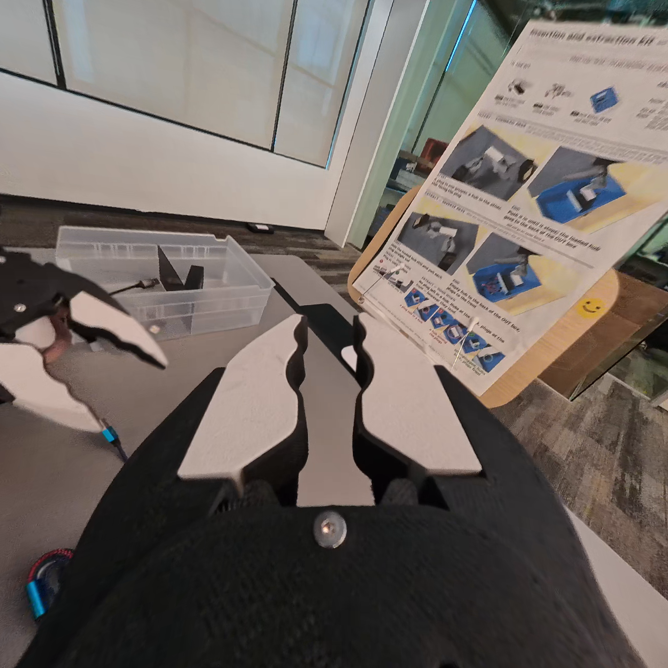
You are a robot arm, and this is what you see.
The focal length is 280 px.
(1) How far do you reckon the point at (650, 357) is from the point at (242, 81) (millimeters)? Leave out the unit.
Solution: 5827
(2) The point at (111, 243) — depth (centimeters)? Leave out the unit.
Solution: 50.2
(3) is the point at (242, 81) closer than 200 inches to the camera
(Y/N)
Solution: Y
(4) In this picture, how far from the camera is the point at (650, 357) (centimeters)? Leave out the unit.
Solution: 381.4
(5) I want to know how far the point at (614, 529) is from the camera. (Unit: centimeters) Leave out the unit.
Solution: 137.5
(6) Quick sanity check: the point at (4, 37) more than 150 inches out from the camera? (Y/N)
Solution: N
